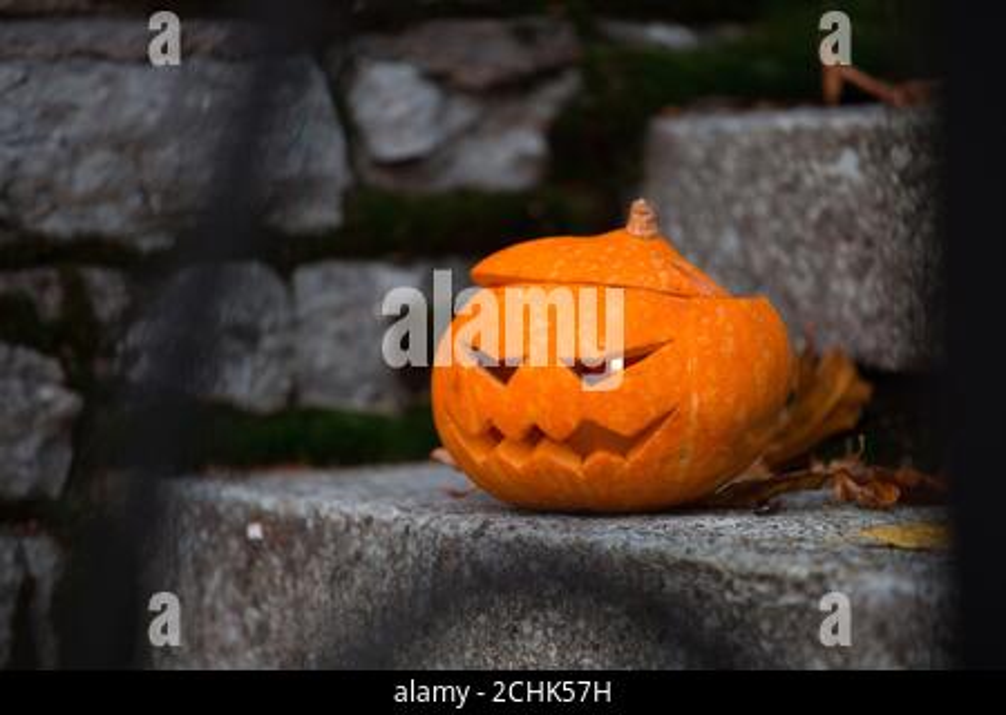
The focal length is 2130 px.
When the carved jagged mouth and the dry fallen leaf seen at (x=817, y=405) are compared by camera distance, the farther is the dry fallen leaf.
